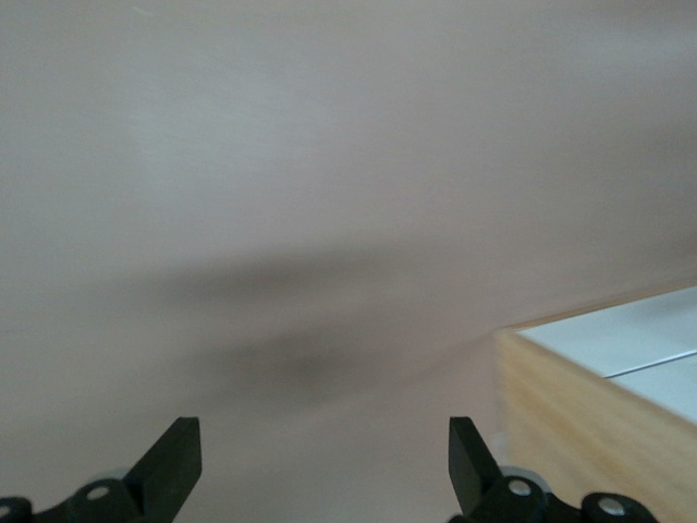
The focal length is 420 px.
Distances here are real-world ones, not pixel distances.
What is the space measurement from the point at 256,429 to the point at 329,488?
0.284ft

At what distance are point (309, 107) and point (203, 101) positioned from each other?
7.3cm

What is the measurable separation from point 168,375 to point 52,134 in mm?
180

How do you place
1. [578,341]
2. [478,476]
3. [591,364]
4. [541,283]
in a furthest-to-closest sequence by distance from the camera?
[541,283] → [578,341] → [591,364] → [478,476]

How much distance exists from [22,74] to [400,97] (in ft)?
0.81

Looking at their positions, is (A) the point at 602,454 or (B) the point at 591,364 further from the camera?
(B) the point at 591,364

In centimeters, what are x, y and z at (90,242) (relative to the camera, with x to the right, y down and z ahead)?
(-17.7, -1.6, 28.5)

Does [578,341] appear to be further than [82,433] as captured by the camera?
Yes

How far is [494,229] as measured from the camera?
355 mm

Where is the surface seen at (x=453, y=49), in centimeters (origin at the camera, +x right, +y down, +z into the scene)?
(7.8, -16.6, 32.1)

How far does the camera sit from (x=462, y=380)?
373 mm

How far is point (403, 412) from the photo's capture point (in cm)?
36.5

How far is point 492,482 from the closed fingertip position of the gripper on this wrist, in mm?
72

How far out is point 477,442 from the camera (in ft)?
0.42

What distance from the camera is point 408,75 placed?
31.6 centimetres

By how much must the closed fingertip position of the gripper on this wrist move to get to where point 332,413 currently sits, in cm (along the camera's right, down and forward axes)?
(-0.6, 6.0, 18.5)

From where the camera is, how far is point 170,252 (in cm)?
29.8

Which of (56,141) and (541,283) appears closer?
(56,141)

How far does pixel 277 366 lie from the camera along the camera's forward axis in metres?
0.33

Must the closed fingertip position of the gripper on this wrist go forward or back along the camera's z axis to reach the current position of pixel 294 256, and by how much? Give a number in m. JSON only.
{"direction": "forward", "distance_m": 0.155}

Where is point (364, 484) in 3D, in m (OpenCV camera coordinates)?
(0.011, 0.191, 0.368)

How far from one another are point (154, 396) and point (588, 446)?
0.31 m

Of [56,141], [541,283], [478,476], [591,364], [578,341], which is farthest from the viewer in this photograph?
[541,283]

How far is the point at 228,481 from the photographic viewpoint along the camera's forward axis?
0.34 metres

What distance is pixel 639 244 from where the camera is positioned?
39.4cm

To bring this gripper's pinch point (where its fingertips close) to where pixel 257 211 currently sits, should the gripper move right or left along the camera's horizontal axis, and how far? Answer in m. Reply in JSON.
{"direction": "left", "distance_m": 0.058}

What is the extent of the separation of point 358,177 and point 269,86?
0.09 metres
